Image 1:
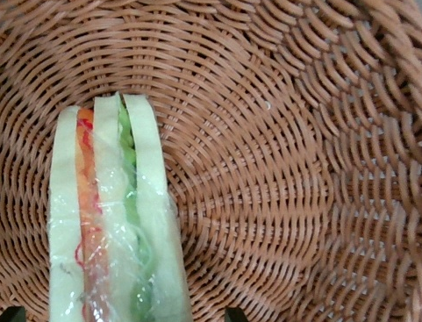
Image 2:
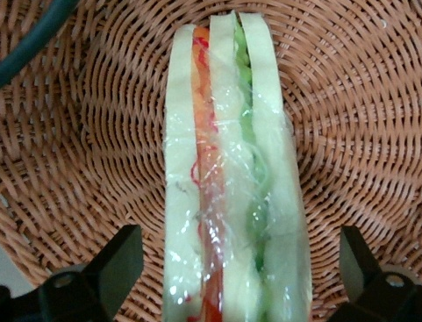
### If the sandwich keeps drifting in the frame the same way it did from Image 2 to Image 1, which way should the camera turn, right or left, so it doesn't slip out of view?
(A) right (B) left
B

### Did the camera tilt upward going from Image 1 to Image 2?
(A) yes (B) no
B

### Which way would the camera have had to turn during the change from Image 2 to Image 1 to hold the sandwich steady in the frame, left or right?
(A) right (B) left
B

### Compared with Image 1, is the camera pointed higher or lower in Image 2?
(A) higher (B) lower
B

